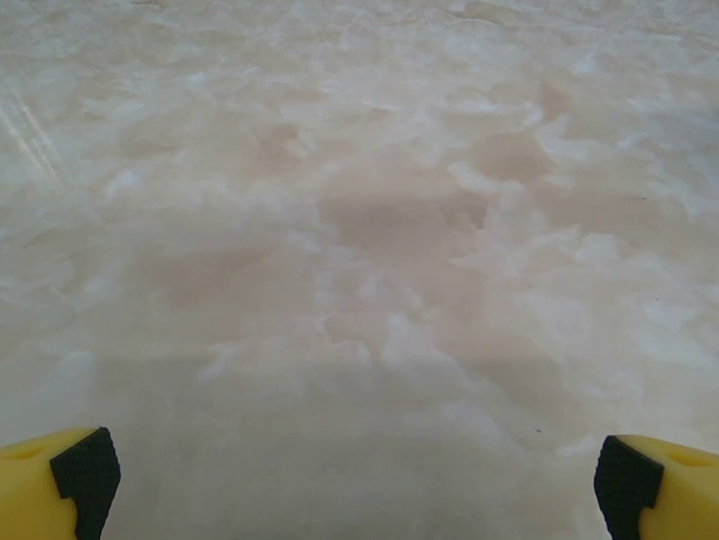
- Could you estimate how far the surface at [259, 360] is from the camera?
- 16.7 centimeters
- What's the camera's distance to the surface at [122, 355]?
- 16.8 centimeters
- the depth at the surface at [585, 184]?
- 22.4 centimeters
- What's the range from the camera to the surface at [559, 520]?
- 13.8 centimeters
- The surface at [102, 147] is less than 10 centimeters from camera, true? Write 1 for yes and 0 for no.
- 0
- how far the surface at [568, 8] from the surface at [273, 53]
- 19.7 centimeters
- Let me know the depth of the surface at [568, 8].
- 32.7 centimeters
